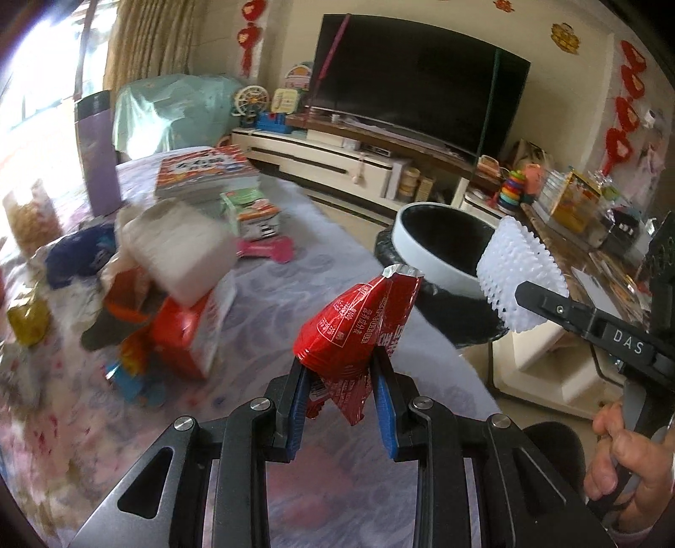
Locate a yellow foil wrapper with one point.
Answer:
[25, 321]

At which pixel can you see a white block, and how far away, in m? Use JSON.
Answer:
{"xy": [182, 253], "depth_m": 0.133}

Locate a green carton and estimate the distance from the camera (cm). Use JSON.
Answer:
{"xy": [253, 211], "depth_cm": 26.5}

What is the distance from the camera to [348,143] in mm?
1243

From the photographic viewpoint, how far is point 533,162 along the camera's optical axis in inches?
44.56

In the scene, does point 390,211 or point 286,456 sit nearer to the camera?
point 286,456

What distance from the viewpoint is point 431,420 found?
0.068 m

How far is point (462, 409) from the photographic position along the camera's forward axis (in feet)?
0.524

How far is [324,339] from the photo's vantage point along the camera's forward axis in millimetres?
97

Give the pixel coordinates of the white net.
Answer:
(521, 274)

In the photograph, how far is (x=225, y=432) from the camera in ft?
0.201

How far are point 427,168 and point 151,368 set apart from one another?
1.438m

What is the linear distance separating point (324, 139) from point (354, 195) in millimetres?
363

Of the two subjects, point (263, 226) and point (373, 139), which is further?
point (373, 139)

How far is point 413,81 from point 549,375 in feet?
4.963

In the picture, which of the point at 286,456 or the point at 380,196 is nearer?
the point at 286,456

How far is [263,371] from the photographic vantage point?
6.37 inches

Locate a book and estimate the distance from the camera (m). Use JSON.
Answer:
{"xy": [203, 173], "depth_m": 0.319}

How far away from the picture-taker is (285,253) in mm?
251

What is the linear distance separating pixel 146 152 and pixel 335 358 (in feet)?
5.740

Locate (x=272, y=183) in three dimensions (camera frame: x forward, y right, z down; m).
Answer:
(0.356, -0.100, -0.155)

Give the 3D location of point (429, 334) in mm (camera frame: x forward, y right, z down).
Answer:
(204, 72, 36)

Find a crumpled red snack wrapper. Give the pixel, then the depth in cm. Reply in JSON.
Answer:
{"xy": [357, 325], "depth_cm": 9.9}
